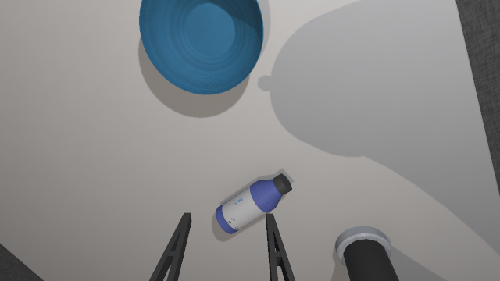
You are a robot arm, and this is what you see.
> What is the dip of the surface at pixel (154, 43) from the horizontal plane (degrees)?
58
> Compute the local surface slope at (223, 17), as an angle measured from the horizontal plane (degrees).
0
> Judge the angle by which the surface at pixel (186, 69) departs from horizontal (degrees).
48
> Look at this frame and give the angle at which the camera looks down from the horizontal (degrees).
64
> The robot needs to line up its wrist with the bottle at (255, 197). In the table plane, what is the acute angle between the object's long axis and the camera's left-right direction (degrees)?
41
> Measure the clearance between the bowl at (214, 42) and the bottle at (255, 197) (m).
0.15
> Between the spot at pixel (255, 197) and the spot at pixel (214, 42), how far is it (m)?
0.23
